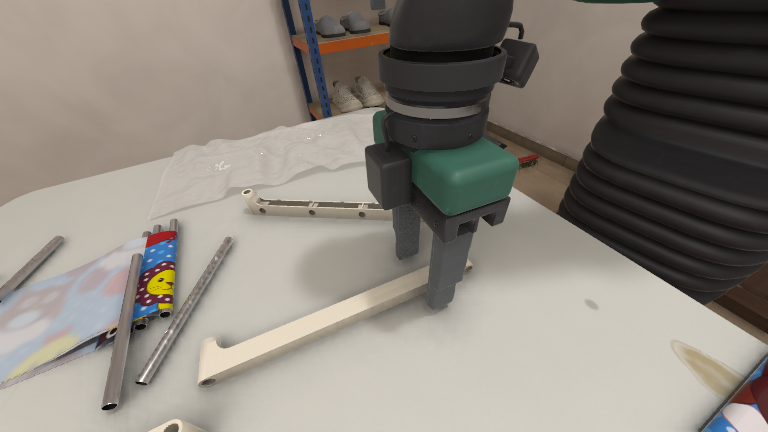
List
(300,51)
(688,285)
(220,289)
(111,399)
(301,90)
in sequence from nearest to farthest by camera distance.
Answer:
(111,399), (220,289), (688,285), (300,51), (301,90)

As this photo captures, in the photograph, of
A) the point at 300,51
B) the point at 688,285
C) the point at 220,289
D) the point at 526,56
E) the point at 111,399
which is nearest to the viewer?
the point at 526,56

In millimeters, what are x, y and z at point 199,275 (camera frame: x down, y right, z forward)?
(69, -213, 311)

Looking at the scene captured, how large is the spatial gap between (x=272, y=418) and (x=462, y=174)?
0.728ft

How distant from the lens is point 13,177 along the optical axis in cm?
125.7

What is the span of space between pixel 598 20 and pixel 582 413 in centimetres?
182.1

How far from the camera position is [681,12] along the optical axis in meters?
0.375

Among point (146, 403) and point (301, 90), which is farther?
point (301, 90)

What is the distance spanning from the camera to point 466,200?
0.146 metres

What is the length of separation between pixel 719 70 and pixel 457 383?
0.530 metres

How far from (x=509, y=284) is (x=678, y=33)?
44.0 cm

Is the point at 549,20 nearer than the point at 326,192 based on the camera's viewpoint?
No

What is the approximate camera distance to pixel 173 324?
0.841 ft

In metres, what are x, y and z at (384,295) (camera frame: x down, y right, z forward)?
(0.076, 0.000, 0.257)

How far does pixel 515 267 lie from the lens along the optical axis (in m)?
0.289

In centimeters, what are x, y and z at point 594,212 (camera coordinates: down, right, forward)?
(-0.7, 39.5, 50.6)

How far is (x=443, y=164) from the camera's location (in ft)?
0.472

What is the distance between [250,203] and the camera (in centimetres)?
37.4

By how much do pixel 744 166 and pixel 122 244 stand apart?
2.779 feet

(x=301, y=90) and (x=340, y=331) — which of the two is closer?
(x=340, y=331)

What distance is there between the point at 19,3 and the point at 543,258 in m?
1.882

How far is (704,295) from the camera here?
0.441 meters

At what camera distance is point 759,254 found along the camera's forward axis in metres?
0.378
